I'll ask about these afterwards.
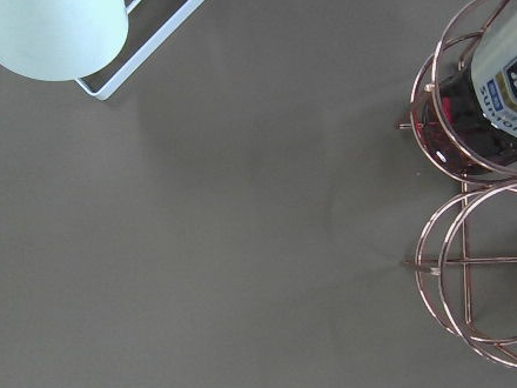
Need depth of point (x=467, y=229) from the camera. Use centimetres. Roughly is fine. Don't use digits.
Thirty-five centimetres.
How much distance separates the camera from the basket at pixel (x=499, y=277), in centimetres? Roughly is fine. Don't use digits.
Thirty-five centimetres.
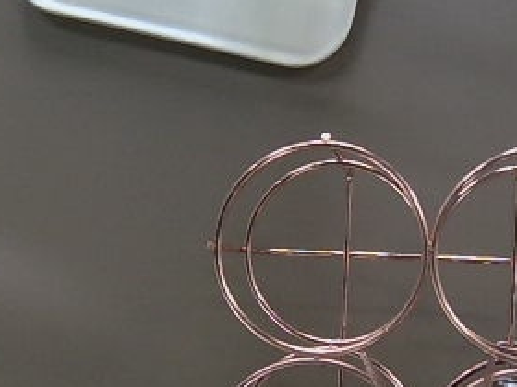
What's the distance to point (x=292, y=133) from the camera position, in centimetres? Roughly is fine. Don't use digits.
Fifty-five centimetres.
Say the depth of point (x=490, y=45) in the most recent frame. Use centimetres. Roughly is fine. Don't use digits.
Fifty-four centimetres.
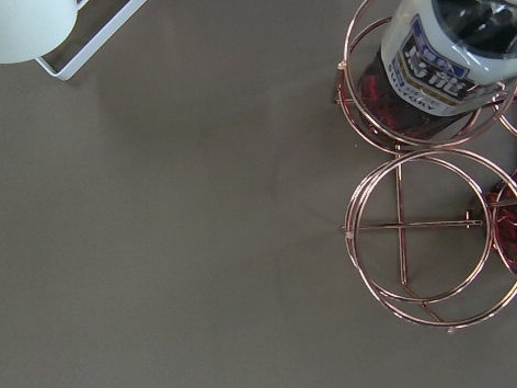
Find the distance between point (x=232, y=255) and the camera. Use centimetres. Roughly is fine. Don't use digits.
Thirty-seven centimetres.
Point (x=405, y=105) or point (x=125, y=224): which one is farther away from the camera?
Point (x=125, y=224).
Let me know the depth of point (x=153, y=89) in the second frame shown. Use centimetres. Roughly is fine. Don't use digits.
Fifty-seven centimetres.
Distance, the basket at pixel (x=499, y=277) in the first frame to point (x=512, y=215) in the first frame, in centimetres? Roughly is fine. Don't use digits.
Four centimetres.
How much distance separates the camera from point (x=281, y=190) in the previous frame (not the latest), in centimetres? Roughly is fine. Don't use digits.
Fifty-four centimetres.
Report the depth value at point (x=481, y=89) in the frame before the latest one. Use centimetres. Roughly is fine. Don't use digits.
Fifty-three centimetres.
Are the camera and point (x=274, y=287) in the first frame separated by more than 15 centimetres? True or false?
True.
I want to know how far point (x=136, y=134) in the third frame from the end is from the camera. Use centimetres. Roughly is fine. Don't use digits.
Thirty-eight centimetres.
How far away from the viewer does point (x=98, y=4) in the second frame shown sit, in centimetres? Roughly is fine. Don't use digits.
Fifty-eight centimetres.
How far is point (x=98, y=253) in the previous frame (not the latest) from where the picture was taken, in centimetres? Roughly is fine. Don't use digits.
Fifty-six centimetres.
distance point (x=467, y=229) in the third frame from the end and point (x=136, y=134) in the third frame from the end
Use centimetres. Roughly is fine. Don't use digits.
Twenty-three centimetres.
